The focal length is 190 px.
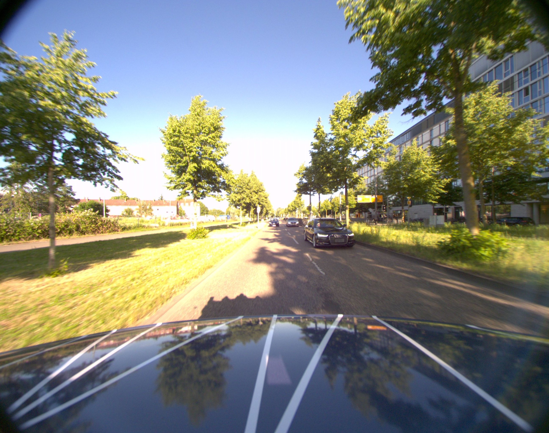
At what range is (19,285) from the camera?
522cm

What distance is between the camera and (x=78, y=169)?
6.37 metres

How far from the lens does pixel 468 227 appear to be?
17.7ft

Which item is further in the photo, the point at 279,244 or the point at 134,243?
the point at 134,243

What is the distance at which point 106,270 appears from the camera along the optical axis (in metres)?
6.51

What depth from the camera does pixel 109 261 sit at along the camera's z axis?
796 cm

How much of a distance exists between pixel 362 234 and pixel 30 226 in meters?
21.7

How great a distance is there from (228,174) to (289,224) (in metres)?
17.1

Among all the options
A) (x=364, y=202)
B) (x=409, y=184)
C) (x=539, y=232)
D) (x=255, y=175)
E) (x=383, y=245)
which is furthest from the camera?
(x=364, y=202)

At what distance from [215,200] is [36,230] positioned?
12132mm

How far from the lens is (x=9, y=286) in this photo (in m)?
5.09

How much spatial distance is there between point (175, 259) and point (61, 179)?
14.0ft

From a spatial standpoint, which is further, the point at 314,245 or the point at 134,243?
the point at 134,243

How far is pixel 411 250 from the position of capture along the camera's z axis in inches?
275

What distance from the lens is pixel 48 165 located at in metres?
6.08

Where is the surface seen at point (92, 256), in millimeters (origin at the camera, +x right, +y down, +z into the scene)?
(-8271, 1719, 8726)

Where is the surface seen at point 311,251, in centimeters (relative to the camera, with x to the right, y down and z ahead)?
(172, 157, 931)

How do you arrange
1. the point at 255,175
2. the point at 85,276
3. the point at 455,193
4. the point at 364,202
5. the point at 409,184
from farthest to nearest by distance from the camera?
the point at 364,202, the point at 255,175, the point at 455,193, the point at 409,184, the point at 85,276

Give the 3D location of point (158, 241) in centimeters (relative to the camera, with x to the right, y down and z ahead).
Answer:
(-866, 168, 1420)

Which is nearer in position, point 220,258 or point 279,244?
point 220,258

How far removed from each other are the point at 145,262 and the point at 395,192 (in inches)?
1168

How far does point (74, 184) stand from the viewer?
617cm

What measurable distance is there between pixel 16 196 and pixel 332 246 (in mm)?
92078
